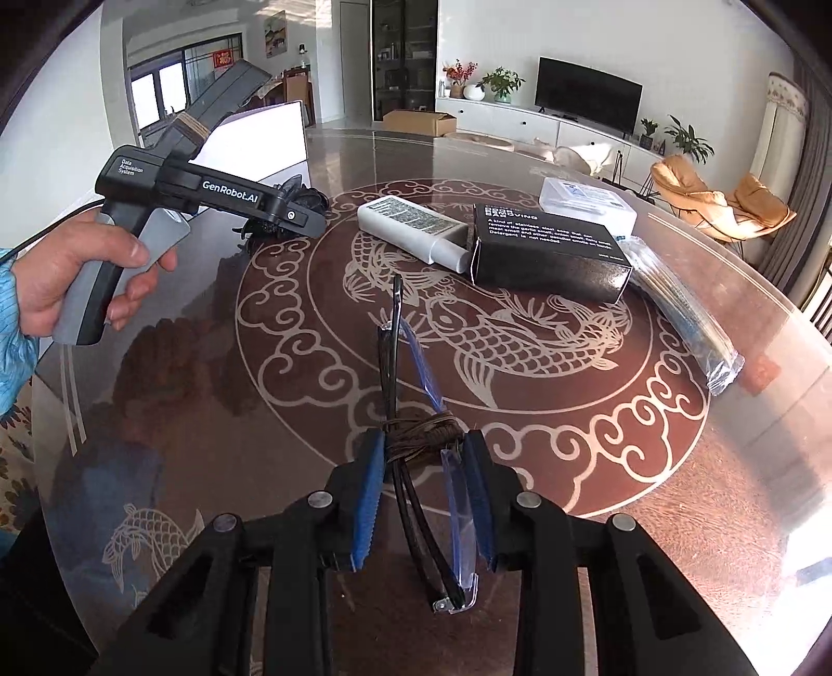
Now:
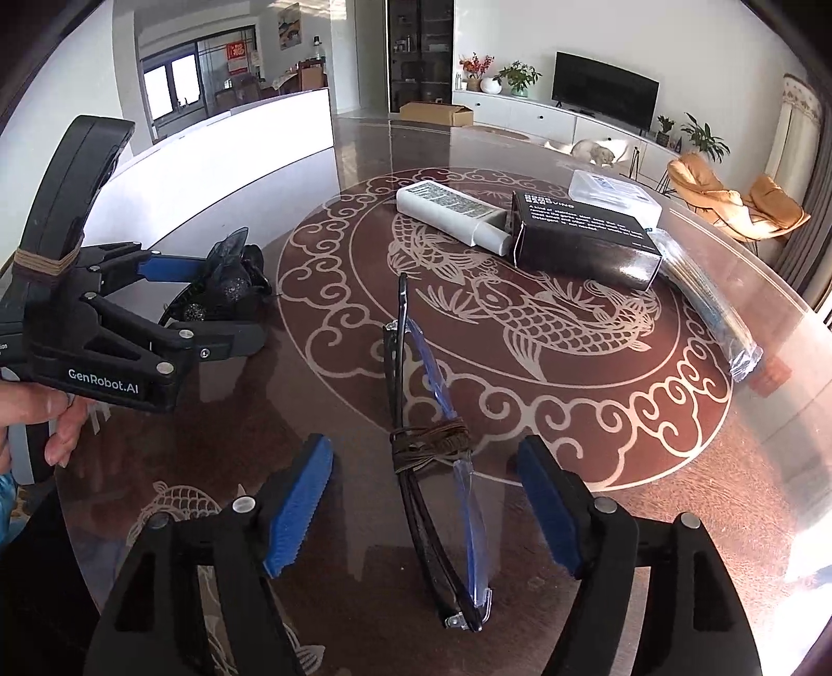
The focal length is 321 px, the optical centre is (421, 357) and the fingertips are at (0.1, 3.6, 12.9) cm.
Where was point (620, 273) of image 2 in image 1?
[585, 286]
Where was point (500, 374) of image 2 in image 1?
[448, 401]
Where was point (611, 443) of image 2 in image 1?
[566, 472]
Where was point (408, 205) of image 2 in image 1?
[369, 222]
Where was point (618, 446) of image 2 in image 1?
[574, 475]
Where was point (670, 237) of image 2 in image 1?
[644, 244]
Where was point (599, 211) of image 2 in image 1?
[566, 221]
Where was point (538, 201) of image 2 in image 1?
[499, 214]
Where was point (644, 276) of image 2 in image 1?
[612, 289]
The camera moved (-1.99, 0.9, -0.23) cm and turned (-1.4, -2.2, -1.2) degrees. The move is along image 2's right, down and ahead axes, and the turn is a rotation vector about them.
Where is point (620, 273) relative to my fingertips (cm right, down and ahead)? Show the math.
Match in image 1: (585, 286)
Lens distortion: too large to triangulate
Estimated depth ≈ 18.1 cm
Right of the camera ≈ 13.5 cm
Down from the camera ≈ -5.7 cm
Offset = (right, down, depth) - fingertips = (13.5, -5.7, 18.1) - (0.1, 3.6, 12.9) = (13.4, -9.3, 5.2) cm
Between the fingers? no
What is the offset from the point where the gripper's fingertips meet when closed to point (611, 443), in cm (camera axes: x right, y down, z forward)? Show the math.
Match in image 1: (566, 472)
Lens distortion: too large to triangulate
Estimated depth ≈ 12.4 cm
Right of the camera ≈ 8.7 cm
Down from the camera ≈ 3.9 cm
Offset = (right, down, depth) - fingertips = (8.7, 3.9, 12.4) - (0.1, 3.6, 12.9) = (8.6, 0.3, -0.5) cm
Between the fingers? no
